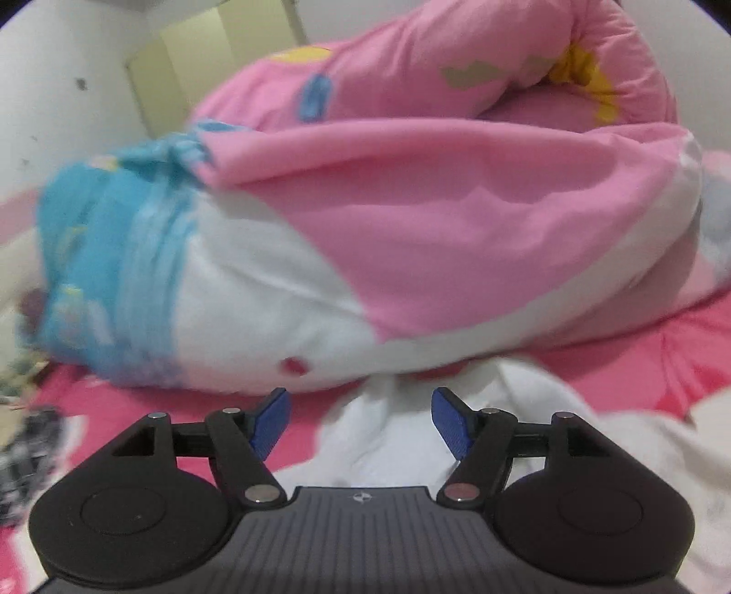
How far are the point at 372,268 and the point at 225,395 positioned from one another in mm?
193

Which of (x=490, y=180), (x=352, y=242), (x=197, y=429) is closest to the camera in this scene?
(x=197, y=429)

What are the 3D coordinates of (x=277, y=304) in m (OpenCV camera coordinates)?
(-0.055, -0.005, 0.212)

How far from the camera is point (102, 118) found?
116.4cm

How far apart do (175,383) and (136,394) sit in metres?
0.11

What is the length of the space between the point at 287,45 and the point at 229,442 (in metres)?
1.94

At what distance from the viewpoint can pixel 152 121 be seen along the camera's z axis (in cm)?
148.8

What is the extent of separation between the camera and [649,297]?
199 mm

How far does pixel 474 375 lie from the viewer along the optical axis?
8.19 inches

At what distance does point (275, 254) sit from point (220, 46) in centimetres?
187.8

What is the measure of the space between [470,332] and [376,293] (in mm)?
62

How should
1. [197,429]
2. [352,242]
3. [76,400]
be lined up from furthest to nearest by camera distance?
[76,400]
[352,242]
[197,429]

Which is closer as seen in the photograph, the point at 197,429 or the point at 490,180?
the point at 197,429

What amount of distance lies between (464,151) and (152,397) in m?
0.39

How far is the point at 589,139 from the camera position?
14.5 cm

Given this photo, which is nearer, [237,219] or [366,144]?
[366,144]

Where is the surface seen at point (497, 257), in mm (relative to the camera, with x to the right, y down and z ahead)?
(72, -30, 171)

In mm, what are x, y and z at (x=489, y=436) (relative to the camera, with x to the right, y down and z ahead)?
(33, 32, 79)

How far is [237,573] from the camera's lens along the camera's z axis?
0.03 meters

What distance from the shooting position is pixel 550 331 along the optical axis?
20.6cm

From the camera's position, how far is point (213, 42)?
1.25m

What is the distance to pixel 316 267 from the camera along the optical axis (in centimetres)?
20.1

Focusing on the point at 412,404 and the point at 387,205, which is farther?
the point at 412,404
